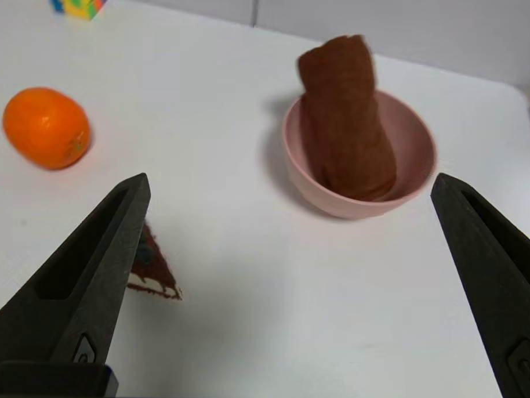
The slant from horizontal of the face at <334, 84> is 59 degrees.
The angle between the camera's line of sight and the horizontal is 57 degrees.
